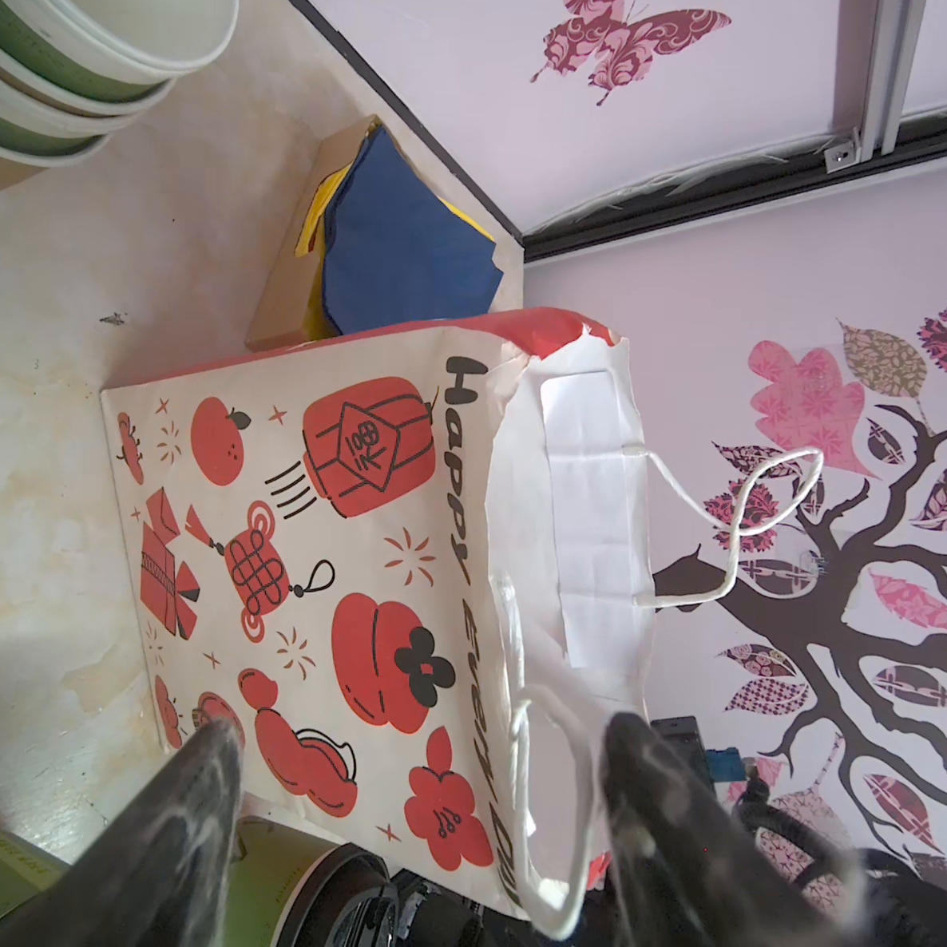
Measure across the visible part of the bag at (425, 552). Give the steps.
Actual size ≈ 20.8 cm
Opposite edges: (383, 330), (493, 908)
Apparent size = √((493 - 383)² + (908 - 330)²) = 588 px
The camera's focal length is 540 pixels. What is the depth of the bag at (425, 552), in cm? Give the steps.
Depth = focal length · actual size / apparent size = 540 · 20.8 / 588 = 19.1 cm
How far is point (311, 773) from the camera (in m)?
0.249
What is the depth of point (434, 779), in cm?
21.5
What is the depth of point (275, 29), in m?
0.428
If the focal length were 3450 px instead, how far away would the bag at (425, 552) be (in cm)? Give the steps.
Depth = focal length · actual size / apparent size = 3450 · 20.8 / 588 = 122.0 cm
